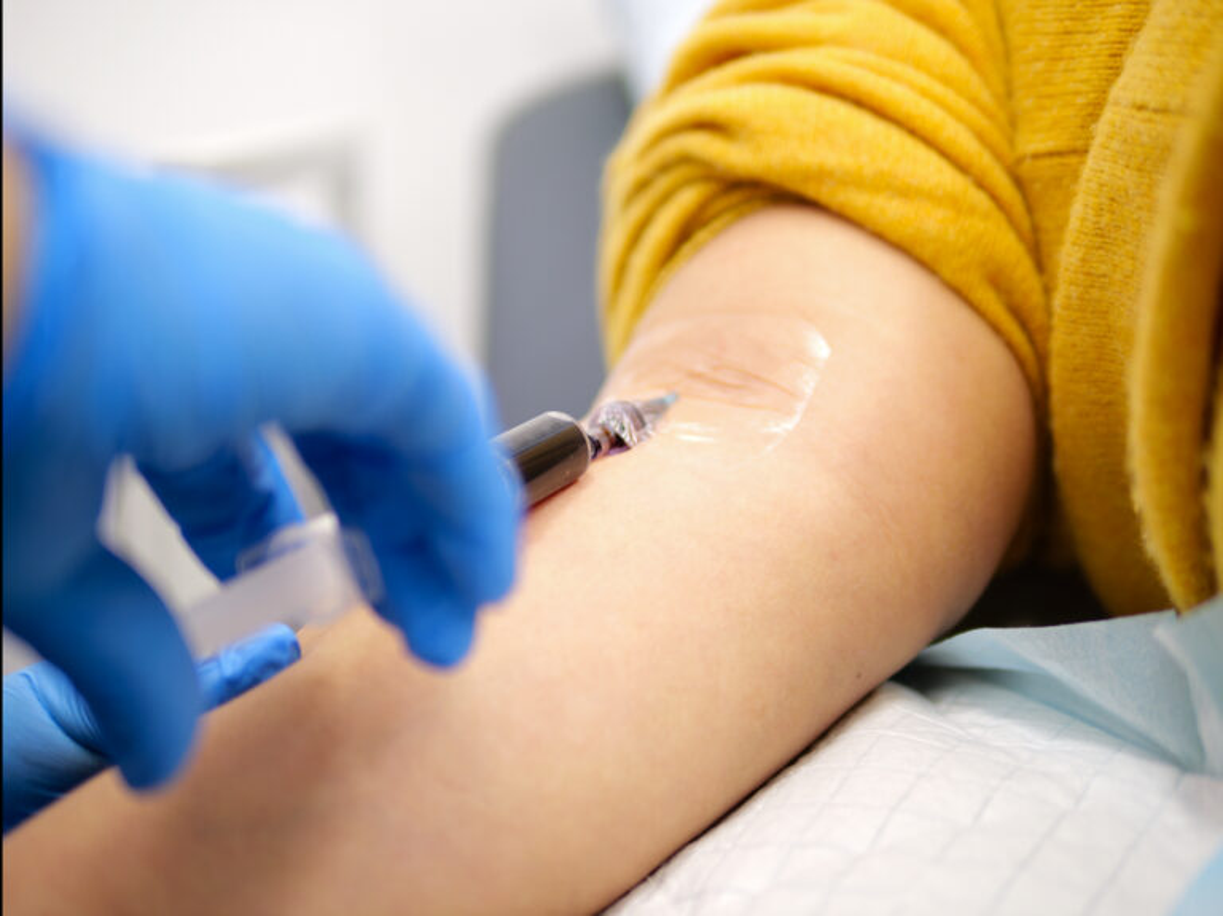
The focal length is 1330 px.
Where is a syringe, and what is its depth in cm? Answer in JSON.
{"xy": [349, 561], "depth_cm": 26.9}
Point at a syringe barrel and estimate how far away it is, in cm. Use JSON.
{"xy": [547, 453], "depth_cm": 30.6}
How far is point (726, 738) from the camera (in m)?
0.291
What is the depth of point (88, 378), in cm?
21.2
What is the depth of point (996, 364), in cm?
35.3
